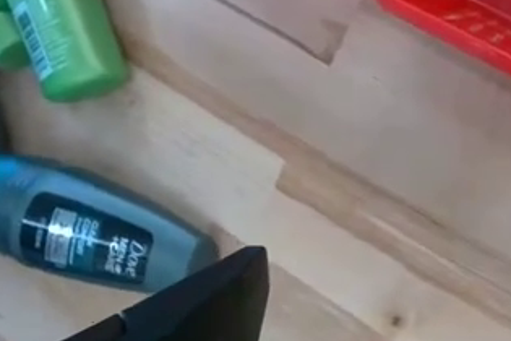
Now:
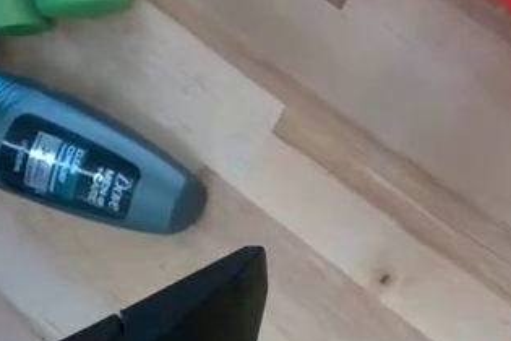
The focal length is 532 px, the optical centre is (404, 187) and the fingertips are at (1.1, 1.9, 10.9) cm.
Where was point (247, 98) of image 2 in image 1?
[248, 156]
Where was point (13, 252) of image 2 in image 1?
[40, 323]
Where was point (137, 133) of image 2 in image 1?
[147, 200]
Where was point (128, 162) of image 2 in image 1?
[141, 229]
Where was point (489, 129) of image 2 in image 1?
[483, 167]
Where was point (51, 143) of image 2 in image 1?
[67, 218]
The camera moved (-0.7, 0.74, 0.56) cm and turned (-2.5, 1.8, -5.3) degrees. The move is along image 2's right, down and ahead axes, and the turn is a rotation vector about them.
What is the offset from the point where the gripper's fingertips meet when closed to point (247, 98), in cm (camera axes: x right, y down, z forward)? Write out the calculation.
Match in image 1: (248, 156)
Lens distortion: small
Without the rotation = (248, 156) rotated by (2.5, -1.8, 5.3) degrees = (234, 117)
Parallax in y = 117 - 98 = 19 px
Pixels from centre = 117 - 187 = -70 px
Depth = (focal length * move down - pixels from centre * move ahead) / parallax = (532 * 0.74 - (-70) * 0.56) / 19 = (393.68 - (-39.2)) / 19 = 432.88 / 19 = 22.8 cm
Right of the camera = (x - centre x) * depth / focal length = (247 - 404) * 22.8 / 532 = -6.7 cm
Down from the camera = (y - centre y) * depth / focal length = (98 - 187) * 22.8 / 532 = -3.8 cm
From the fingertips = (right, down, depth) - fingertips = (-6.7, -3.8, 22.8) - (1.1, 1.9, 10.9) = (-7.8, -5.7, 11.9) cm
Is that point where the fingertips would close? no
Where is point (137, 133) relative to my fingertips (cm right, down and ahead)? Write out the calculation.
Match in image 1: (147, 200)
Lens distortion: small
Without the rotation = (147, 200) rotated by (2.5, -1.8, 5.3) degrees = (127, 152)
Parallax in y = 152 - 133 = 19 px
Pixels from centre = 152 - 187 = -35 px
Depth = (focal length * move down - pixels from centre * move ahead) / parallax = (532 * 0.74 - (-35) * 0.56) / 19 = (393.68 - (-19.6)) / 19 = 413.28 / 19 = 21.8 cm
Right of the camera = (x - centre x) * depth / focal length = (137 - 404) * 21.8 / 532 = -10.9 cm
Down from the camera = (y - centre y) * depth / focal length = (133 - 187) * 21.8 / 532 = -2.2 cm
From the fingertips = (right, down, depth) - fingertips = (-10.9, -2.2, 21.8) - (1.1, 1.9, 10.9) = (-12.0, -4.1, 10.9) cm
Is that point where the fingertips would close? no
